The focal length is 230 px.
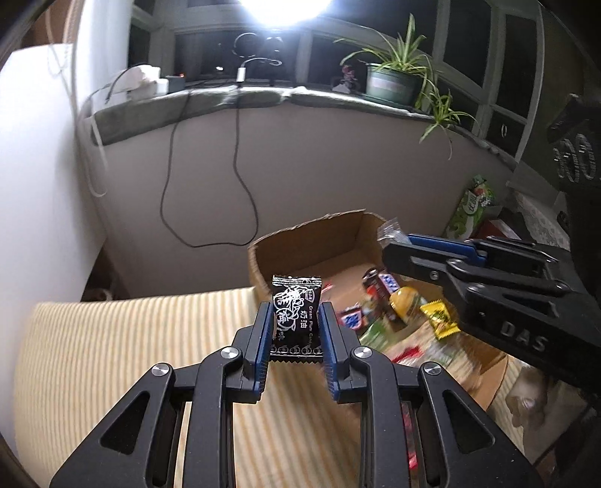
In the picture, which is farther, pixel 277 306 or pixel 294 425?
pixel 294 425

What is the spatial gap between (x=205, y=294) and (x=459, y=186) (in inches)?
34.13

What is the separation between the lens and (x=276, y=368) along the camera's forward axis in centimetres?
19.2

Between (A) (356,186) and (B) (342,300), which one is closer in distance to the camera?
(B) (342,300)

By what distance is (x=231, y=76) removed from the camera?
2.881 ft

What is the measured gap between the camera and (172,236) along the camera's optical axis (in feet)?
1.67

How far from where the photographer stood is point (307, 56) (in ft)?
2.84

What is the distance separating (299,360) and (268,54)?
1.984ft

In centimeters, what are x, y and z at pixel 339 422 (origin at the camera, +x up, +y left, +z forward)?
(-14.7, -3.6, 15.5)

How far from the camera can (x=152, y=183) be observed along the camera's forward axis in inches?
16.18

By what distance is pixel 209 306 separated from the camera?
231 mm

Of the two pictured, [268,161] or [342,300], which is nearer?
[342,300]

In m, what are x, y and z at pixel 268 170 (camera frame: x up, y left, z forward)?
(0.175, 0.064, 0.485)

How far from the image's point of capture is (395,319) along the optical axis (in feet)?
0.72

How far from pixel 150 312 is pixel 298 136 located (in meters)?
0.42

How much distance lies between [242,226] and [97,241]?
15.36 inches

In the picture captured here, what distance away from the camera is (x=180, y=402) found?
0.06m

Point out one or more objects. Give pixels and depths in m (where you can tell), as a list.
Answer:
- yellow striped cushion [113,356]: 0.162 m
- potted spider plant [393,75]: 0.426 m
- grey window ledge [233,101]
